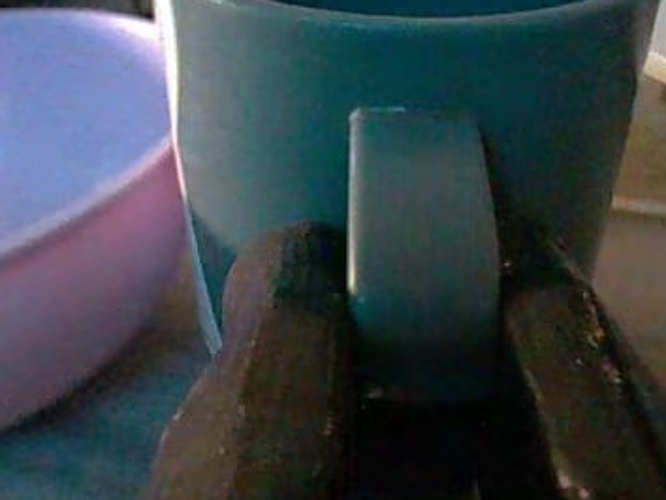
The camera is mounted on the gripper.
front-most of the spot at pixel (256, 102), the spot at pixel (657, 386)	The spot at pixel (657, 386)
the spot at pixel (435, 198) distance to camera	2.9 in
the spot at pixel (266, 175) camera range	3.9 in
